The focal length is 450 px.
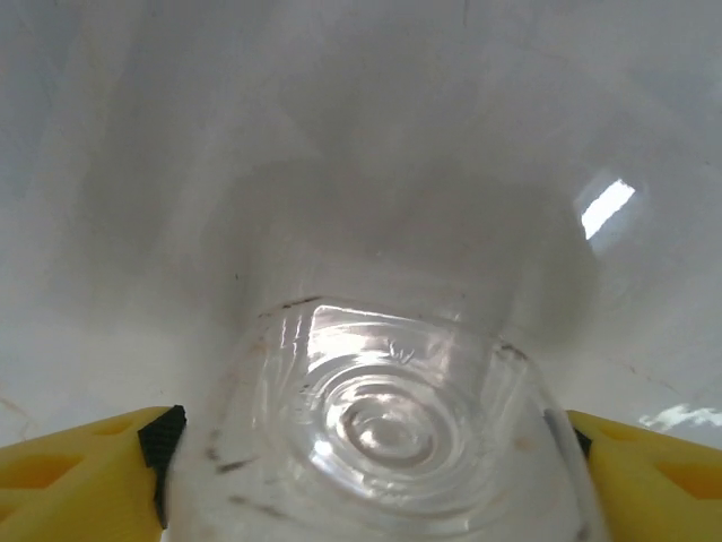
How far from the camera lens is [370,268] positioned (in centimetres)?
9.8

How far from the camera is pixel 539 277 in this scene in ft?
0.315

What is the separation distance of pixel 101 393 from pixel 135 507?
0.187 feet

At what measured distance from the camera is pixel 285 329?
10.3 centimetres

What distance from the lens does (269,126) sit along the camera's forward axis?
0.087m

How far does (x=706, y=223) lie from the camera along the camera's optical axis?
0.088m

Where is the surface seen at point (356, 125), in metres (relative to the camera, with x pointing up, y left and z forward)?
(0.028, 0.001, 0.086)

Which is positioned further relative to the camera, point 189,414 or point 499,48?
point 189,414

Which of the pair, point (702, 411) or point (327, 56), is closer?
point (327, 56)

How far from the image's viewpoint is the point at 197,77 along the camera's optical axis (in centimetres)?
8.5

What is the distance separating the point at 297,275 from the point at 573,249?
2.34 inches

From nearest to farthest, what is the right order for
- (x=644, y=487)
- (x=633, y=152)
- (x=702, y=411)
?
(x=644, y=487), (x=633, y=152), (x=702, y=411)

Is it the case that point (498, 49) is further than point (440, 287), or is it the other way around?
point (440, 287)

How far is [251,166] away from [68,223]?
0.151ft

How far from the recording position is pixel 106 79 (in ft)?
0.282

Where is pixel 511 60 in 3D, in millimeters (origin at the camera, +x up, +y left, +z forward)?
(38, -27, 79)

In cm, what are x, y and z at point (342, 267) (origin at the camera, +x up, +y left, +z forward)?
(0.1, 0.4, 9.9)

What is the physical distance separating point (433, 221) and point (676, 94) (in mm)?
49

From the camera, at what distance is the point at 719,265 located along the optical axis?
0.092m

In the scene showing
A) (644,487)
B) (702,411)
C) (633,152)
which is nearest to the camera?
(644,487)

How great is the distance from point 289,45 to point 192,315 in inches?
2.54

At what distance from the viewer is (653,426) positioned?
0.360 ft

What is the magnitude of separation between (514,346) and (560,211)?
33 millimetres
